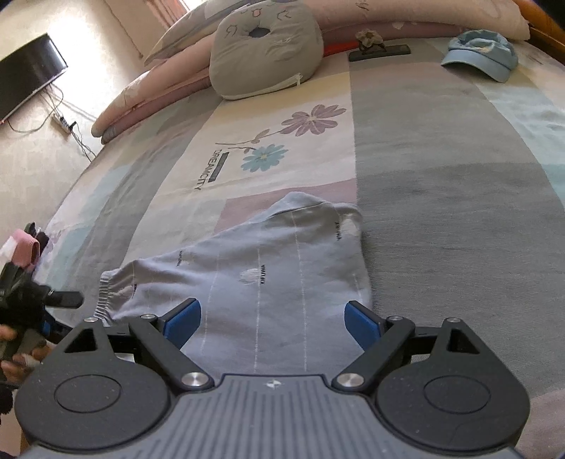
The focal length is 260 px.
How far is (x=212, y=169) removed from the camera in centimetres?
40.9

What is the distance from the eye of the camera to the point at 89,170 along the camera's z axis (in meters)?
0.92

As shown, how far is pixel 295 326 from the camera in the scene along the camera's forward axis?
0.20m

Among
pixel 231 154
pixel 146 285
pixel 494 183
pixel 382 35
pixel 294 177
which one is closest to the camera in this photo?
pixel 494 183

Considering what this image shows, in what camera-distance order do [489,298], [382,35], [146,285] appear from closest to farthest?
[489,298] < [146,285] < [382,35]

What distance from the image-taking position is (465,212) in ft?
0.63

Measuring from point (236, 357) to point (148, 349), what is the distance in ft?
0.48

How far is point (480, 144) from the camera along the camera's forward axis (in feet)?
0.74

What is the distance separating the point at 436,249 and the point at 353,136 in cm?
20.3

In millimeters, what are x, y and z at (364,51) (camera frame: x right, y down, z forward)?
(222, -473, 495)

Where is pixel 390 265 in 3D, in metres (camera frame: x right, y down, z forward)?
(0.094, 0.018, 0.198)

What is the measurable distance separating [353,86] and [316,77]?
0.12 metres

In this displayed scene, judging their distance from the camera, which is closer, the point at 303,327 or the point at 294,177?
the point at 303,327

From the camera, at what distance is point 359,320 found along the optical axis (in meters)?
0.11

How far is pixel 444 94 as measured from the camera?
30.7 cm

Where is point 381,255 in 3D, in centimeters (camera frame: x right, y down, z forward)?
(8.9, 1.1, 20.6)

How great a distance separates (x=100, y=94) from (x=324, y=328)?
231.5 centimetres

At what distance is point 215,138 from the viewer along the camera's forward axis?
48.1 cm

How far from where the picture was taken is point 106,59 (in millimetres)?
1489

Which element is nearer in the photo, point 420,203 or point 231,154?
point 420,203

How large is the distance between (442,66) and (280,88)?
1.186 feet

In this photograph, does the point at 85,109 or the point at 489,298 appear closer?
the point at 489,298

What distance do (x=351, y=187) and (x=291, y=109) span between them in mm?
260
